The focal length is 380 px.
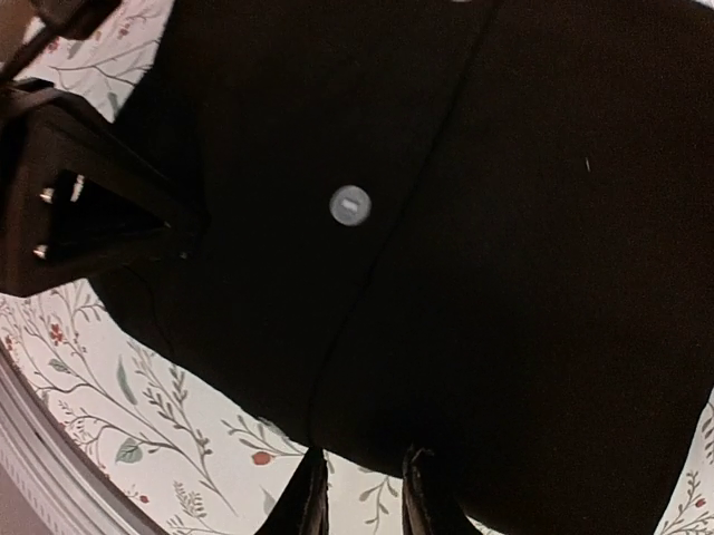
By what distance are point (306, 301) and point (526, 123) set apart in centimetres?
9.2

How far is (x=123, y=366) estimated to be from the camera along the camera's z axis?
0.577 feet

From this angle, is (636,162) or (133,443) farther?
(133,443)

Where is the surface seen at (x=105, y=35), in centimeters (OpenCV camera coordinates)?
(-17.7, -16.1, 19.0)

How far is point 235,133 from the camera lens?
134 mm

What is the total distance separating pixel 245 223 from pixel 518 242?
93mm

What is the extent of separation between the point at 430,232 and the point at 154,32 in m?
0.204

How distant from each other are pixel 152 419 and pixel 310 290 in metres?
0.127

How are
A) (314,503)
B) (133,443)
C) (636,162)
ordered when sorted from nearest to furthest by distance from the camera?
(314,503)
(636,162)
(133,443)

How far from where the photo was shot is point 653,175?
0.094 metres

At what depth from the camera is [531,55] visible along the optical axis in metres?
0.101

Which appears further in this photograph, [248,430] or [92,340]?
[92,340]

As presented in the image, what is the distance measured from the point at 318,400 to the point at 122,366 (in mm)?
126

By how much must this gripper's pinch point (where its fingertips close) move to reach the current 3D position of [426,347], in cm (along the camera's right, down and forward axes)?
(2.0, -2.7, 2.2)

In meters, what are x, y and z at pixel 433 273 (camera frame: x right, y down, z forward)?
(0.023, 0.002, 0.114)

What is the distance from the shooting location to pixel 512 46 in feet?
0.336

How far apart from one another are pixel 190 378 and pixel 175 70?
144mm

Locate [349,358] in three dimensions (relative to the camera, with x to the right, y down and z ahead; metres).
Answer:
(-0.003, 0.030, 0.123)

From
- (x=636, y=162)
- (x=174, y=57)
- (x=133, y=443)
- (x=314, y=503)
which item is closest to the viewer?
(x=314, y=503)

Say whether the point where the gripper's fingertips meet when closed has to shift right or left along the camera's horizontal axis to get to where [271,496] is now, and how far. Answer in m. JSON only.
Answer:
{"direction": "left", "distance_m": 0.042}

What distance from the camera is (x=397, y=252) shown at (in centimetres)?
11.7

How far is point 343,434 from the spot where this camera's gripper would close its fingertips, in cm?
3.3

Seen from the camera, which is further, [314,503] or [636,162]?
[636,162]

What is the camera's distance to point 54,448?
200 millimetres

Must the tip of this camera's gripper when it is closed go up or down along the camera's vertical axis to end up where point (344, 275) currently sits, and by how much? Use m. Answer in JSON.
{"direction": "up", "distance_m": 0.049}

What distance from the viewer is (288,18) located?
0.123m

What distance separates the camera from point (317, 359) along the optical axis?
0.126 m
